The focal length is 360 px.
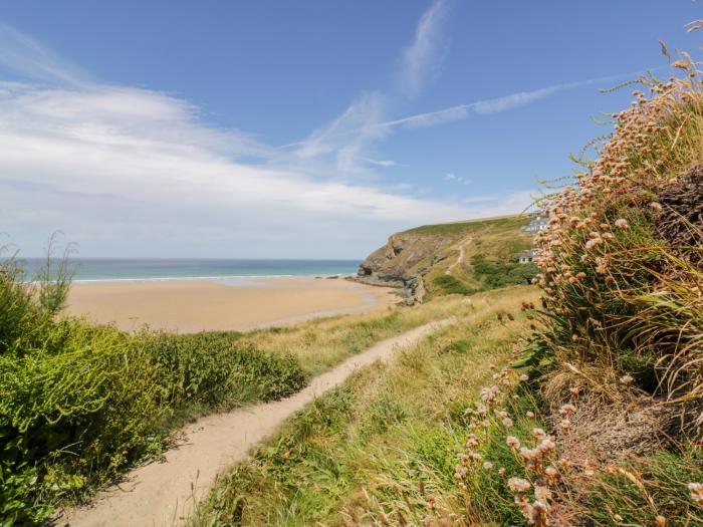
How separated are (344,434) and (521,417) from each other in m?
4.28

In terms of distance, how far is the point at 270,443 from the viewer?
24.4ft

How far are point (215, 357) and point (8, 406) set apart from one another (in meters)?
5.77

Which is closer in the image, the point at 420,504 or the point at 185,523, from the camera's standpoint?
the point at 420,504

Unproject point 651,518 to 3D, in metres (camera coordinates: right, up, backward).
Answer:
(1.70, -1.45, -2.04)

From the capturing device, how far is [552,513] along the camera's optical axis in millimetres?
2375

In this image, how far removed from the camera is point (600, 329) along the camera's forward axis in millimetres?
3352

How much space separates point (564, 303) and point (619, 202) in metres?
1.32

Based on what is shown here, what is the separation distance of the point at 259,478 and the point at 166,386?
12.4 ft

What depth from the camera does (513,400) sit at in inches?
160

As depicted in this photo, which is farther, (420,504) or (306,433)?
(306,433)

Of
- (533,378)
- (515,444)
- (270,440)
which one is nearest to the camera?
(515,444)

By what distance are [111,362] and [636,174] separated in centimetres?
943

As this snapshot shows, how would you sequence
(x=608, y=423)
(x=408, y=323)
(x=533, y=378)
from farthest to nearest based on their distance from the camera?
(x=408, y=323), (x=533, y=378), (x=608, y=423)

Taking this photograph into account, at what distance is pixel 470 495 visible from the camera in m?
2.99

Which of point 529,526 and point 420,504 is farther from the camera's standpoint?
point 420,504

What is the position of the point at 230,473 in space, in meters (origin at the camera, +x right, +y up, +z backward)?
(-2.09, -3.62, -6.18)

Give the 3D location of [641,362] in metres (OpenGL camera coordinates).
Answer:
(2.57, -0.88, -3.18)

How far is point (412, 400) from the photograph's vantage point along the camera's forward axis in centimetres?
714

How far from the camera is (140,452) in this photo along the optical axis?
6.61 meters

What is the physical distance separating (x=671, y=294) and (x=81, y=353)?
7.70 meters

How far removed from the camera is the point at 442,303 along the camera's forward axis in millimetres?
27625

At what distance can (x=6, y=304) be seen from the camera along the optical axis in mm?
6109
